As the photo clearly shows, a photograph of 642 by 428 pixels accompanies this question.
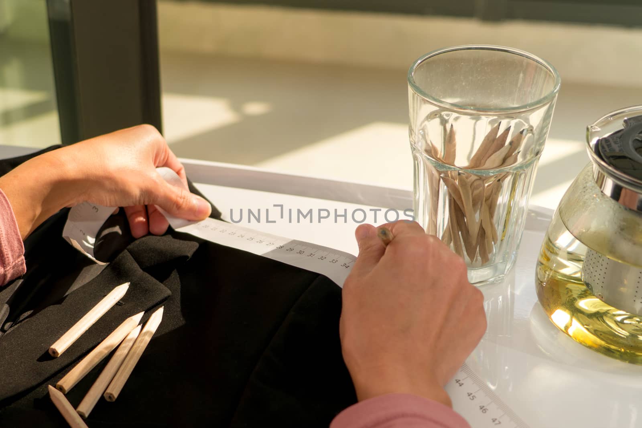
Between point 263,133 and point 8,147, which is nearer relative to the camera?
point 8,147

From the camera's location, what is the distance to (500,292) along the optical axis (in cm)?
57

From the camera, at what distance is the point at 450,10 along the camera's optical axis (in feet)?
6.88

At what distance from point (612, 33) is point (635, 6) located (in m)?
0.15

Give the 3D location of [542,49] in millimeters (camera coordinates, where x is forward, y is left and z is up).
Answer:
(2146, -781, 579)

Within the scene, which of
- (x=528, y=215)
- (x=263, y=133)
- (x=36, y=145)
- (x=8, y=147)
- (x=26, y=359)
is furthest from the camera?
(x=263, y=133)

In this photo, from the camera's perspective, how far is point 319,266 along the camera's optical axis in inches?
21.3

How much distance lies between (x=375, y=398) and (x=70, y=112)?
3.34 ft

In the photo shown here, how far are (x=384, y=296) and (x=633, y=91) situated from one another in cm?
194

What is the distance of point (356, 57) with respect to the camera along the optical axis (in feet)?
7.34

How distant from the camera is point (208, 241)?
57 cm

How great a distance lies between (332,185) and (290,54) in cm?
167

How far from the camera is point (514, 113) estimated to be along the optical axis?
457 mm

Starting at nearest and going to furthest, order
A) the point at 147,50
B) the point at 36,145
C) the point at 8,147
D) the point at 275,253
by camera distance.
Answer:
the point at 275,253 < the point at 8,147 < the point at 147,50 < the point at 36,145

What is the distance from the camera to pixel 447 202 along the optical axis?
526 millimetres

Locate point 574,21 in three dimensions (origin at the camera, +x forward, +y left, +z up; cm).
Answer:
(202, -84, 64)

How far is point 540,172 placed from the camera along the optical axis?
1688mm

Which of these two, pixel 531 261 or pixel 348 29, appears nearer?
pixel 531 261

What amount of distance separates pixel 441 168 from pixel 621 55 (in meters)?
1.89

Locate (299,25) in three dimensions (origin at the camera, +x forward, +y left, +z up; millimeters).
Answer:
(2230, 77, 692)

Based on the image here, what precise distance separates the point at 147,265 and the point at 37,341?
0.37 feet

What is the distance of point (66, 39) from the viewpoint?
44.0 inches

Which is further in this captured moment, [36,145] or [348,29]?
[348,29]
